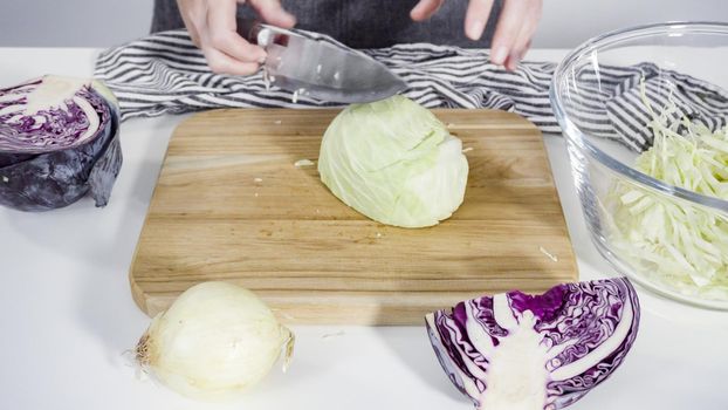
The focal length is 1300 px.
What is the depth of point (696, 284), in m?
1.02
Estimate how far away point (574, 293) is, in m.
0.98
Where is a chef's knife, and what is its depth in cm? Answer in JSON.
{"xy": [321, 67], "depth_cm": 111.9}
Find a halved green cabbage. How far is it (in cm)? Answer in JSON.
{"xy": [393, 163], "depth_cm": 109.7}
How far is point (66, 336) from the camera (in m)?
1.01
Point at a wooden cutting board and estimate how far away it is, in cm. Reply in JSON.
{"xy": [334, 243], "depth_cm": 107.7}
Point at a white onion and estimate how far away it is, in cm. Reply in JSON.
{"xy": [213, 342], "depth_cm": 93.8}
